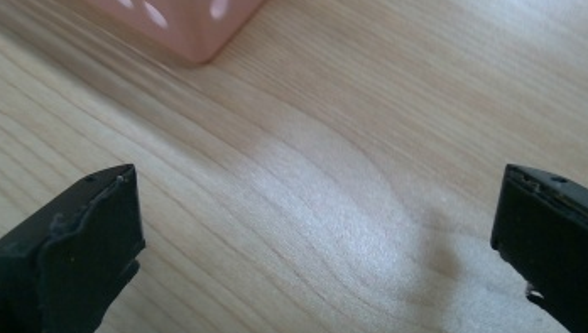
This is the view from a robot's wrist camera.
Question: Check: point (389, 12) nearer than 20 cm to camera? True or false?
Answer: True.

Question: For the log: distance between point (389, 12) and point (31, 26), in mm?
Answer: 141 mm.

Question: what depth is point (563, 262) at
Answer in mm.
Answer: 70 mm.

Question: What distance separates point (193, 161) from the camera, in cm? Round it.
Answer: 12 cm.

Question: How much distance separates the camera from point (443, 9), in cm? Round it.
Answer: 14 cm.

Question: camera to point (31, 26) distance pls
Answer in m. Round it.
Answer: 0.14 m.

